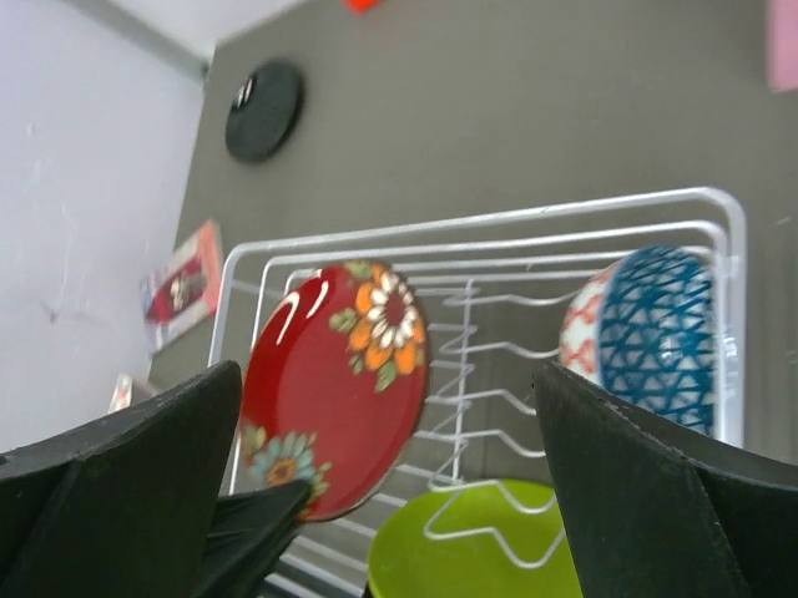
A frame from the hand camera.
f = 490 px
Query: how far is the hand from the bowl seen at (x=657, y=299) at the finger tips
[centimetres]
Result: 20 cm
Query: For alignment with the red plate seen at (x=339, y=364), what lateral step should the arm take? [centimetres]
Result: 3 cm to the left
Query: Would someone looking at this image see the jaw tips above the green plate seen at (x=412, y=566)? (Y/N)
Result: Y
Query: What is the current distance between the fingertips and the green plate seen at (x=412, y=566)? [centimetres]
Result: 21 cm
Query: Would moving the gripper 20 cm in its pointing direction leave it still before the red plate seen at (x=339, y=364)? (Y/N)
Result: N
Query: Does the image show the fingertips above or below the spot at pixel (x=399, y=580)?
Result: above
